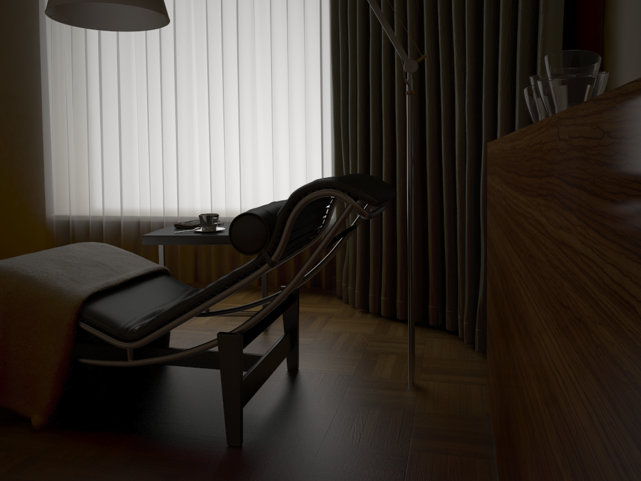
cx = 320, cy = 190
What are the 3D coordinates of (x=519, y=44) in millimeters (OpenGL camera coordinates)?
(772, 567, -2141)

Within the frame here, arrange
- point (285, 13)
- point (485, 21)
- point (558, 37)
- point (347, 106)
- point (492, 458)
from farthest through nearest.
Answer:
point (285, 13), point (347, 106), point (485, 21), point (558, 37), point (492, 458)

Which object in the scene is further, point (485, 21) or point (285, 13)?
point (285, 13)

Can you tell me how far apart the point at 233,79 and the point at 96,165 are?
45.6 inches

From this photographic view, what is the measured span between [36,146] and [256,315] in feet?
10.2

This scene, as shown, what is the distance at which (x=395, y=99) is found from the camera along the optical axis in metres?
2.81

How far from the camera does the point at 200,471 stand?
1525mm

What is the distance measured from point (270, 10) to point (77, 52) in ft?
4.65

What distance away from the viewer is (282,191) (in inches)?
139

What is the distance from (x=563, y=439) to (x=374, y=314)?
2.55m

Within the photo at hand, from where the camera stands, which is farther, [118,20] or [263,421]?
[118,20]

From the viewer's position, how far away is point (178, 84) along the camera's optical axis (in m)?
3.62

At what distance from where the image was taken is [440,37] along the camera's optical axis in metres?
2.56

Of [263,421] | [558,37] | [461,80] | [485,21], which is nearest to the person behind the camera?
[263,421]

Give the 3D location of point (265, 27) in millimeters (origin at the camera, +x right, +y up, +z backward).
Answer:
(-350, 1031, -3488)

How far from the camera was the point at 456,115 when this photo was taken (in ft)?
8.23

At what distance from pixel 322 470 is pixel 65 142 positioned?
318cm

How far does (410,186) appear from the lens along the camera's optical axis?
2.03 m

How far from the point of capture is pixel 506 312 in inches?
43.2

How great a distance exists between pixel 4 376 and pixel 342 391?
1145mm

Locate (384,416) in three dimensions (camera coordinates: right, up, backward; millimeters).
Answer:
(213, -748, -1834)

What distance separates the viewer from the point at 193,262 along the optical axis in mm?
3680

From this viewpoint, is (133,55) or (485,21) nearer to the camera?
(485,21)
